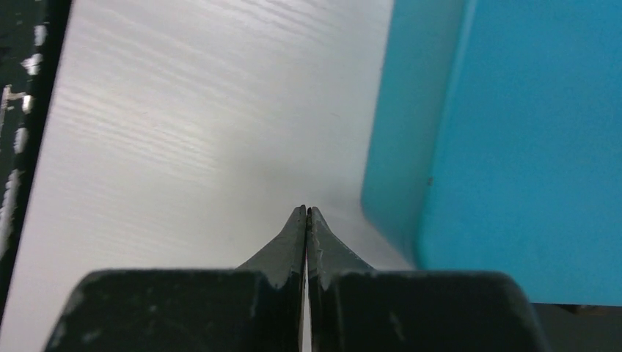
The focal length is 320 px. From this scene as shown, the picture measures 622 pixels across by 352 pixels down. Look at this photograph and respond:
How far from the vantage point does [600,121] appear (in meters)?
0.107

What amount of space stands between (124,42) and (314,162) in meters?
0.100

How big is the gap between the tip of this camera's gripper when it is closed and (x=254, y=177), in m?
0.032

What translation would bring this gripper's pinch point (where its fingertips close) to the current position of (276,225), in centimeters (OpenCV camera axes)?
(-1.5, 0.9, 1.7)

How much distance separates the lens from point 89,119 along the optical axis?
0.463 feet

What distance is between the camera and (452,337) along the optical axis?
0.100 ft

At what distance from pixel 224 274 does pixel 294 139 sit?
126 mm

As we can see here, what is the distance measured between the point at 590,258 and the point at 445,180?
7.1cm

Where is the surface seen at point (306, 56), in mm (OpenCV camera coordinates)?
(-1, -57, 149)

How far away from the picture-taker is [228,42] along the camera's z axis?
0.142 meters

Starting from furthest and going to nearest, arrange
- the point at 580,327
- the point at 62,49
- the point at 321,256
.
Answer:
the point at 580,327 > the point at 62,49 > the point at 321,256

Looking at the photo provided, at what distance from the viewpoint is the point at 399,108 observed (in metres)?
0.132

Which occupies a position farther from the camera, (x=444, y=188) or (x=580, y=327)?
(x=580, y=327)

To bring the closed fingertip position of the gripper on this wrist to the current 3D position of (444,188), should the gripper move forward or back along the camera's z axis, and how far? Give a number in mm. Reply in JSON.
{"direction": "back", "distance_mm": 45}

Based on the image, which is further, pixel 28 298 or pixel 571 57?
pixel 28 298

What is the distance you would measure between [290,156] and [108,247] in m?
0.100

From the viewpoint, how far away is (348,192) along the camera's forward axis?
16.8 centimetres

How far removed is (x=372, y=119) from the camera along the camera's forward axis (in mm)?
161

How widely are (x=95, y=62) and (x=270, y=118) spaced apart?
7.9 centimetres

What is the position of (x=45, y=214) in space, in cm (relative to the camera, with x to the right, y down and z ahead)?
(-12.4, 1.8, 14.8)

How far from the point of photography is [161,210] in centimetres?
15.6

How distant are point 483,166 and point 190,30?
130mm

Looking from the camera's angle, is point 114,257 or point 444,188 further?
point 114,257

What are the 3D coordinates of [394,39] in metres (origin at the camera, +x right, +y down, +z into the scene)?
(0.039, -0.063, 0.145)

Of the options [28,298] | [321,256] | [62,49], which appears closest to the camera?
[321,256]

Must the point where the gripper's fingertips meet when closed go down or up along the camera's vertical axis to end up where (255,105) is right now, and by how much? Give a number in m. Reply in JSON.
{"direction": "up", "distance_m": 0.051}

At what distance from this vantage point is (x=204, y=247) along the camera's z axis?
0.163 m
